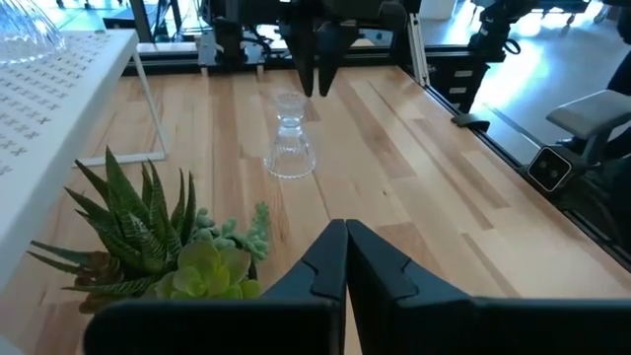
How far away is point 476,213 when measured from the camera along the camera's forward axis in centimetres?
39.1

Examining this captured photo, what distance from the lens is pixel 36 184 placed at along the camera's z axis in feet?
0.511

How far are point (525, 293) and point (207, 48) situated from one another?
0.687 meters

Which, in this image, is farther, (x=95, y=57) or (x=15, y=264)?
(x=95, y=57)

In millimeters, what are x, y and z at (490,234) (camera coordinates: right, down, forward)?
(199, 61, 367)

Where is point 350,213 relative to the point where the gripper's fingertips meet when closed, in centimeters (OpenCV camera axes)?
(2.9, 1.9, 27.3)

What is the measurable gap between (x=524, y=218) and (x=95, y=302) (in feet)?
1.434

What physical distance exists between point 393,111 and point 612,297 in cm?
39.3

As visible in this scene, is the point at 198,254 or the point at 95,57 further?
the point at 95,57

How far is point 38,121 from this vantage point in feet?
0.639

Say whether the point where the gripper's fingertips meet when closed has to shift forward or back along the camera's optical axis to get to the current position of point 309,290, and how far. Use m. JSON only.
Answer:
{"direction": "back", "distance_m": 0.049}

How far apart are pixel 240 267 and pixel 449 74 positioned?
75.6 cm

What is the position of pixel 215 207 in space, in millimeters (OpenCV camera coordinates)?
(-122, 31, 380)

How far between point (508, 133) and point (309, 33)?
231.6 centimetres

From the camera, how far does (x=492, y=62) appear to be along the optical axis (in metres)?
0.800

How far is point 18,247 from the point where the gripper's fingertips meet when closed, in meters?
0.147

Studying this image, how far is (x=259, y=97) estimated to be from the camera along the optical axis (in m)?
0.603

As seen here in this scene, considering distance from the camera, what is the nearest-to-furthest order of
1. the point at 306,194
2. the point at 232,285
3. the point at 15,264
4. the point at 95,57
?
the point at 15,264 < the point at 232,285 < the point at 95,57 < the point at 306,194

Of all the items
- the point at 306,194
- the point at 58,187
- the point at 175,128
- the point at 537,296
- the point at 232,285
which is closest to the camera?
the point at 58,187

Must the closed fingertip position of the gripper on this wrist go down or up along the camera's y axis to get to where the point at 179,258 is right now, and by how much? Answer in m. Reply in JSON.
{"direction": "down", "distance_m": 0.032}

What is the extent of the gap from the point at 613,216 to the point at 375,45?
591mm

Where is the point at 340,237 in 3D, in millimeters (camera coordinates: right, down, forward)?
(6, 15, 89)

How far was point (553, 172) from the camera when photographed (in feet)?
1.333

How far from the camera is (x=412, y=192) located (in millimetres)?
416

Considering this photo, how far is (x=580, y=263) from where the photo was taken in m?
0.341

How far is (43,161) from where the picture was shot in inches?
6.59

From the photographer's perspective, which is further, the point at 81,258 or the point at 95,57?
the point at 95,57
